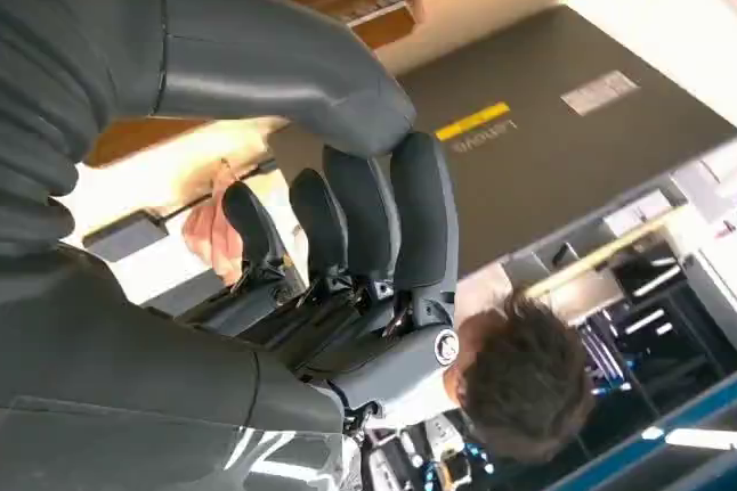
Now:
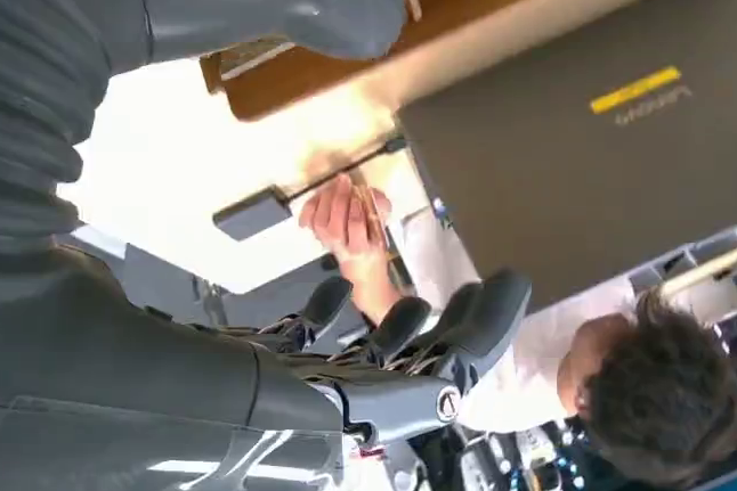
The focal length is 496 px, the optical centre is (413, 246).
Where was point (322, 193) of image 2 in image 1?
[198, 210]
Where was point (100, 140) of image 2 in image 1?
out of view
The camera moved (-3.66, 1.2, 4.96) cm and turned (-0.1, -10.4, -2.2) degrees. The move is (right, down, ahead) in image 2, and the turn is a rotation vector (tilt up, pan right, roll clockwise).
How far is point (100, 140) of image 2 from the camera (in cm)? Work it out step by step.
In image 1: out of view, so can't triangulate
Depth ≈ 37.3 cm
